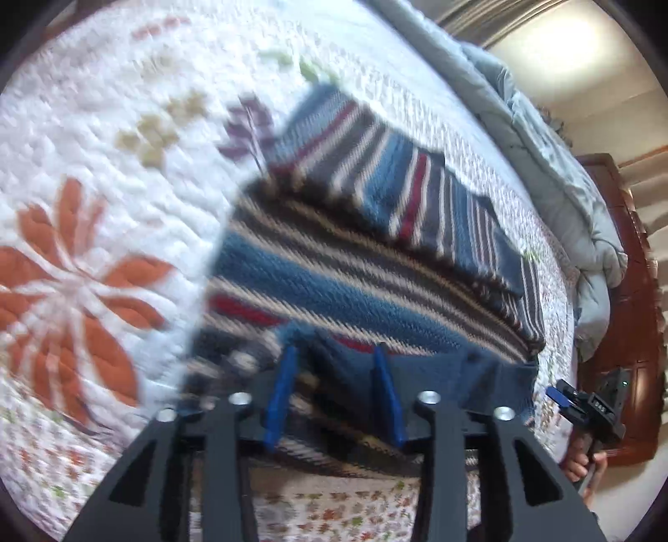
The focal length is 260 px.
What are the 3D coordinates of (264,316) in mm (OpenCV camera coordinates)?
(-43, 20, 155)

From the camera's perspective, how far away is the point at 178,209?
0.472 ft

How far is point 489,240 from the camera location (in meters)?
0.32

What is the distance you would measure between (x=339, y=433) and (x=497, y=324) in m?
0.28

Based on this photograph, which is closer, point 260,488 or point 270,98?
point 260,488

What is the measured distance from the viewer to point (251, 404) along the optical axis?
0.237 feet

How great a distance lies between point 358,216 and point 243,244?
0.10m

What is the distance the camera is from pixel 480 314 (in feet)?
0.95

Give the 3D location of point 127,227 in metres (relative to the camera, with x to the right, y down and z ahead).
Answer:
(-0.130, -0.036, 0.121)

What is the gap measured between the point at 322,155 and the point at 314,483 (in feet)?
0.86

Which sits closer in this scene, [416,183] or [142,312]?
[142,312]

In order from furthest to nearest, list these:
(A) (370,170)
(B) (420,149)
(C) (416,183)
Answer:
1. (B) (420,149)
2. (C) (416,183)
3. (A) (370,170)

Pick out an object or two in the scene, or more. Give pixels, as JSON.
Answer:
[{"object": "wooden headboard", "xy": [639, 292]}, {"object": "quilted floral bedspread", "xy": [105, 175]}]

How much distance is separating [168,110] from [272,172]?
0.12m

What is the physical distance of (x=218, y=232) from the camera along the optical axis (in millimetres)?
159

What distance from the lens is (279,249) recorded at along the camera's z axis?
0.558 ft

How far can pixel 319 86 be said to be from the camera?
22.8 cm

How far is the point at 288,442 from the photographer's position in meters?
0.14
